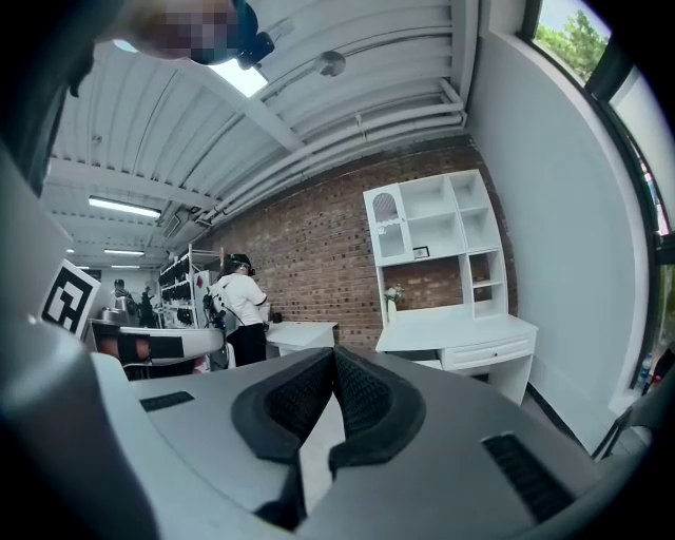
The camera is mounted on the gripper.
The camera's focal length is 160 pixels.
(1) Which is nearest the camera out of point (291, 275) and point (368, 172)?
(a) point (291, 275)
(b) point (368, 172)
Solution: b
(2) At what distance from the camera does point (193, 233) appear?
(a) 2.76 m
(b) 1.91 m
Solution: a
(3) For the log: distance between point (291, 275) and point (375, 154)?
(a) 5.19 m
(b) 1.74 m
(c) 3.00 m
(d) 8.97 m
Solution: b
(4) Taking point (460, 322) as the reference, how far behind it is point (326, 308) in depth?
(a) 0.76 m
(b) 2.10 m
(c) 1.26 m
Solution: a
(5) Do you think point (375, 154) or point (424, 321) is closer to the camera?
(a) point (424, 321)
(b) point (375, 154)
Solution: a
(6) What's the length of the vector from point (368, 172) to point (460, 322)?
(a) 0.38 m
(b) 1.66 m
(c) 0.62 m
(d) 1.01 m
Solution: b
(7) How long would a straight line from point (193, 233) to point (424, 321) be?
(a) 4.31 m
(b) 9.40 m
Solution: a
